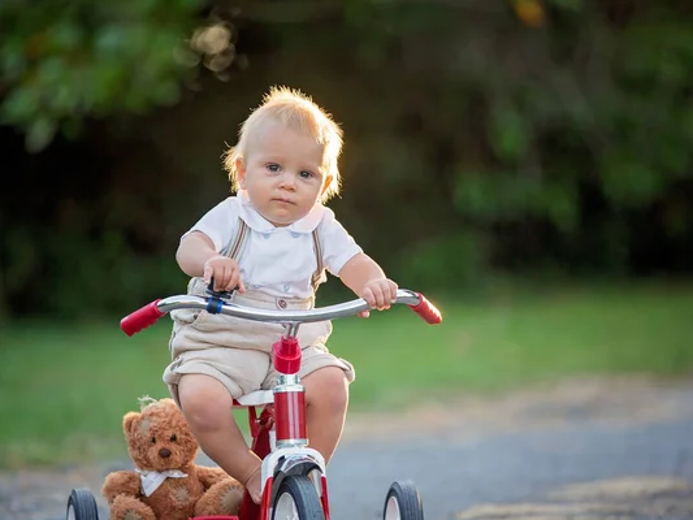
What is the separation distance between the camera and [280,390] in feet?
21.8

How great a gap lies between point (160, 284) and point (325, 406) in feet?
71.1

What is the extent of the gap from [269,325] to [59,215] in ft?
72.7

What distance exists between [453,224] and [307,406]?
2491 centimetres

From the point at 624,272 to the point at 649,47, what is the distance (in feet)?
27.6

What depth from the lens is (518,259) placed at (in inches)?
1398

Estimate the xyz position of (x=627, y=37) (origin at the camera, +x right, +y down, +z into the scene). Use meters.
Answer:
(3.09, -2.46, 28.65)

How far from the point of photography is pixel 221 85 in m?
28.2

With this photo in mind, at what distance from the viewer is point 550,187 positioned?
30.3 m

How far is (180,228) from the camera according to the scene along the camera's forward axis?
28.9m

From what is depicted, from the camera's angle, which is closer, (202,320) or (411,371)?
(202,320)

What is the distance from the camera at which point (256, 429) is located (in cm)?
738

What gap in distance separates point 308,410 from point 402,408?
1049 centimetres

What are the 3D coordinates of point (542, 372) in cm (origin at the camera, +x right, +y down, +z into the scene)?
(153, 88, 2032)

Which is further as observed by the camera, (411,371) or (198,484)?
(411,371)

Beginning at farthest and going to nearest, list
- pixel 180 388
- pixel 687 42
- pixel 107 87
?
pixel 687 42 > pixel 107 87 > pixel 180 388

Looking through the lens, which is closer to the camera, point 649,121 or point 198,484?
point 198,484

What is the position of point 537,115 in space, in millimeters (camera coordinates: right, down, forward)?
(2098, -1591, 28551)

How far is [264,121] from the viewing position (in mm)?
7027

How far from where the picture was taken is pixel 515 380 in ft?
64.7

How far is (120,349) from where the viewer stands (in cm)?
2250

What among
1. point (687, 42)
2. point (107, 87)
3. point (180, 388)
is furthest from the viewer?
point (687, 42)

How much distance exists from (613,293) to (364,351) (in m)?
10.0
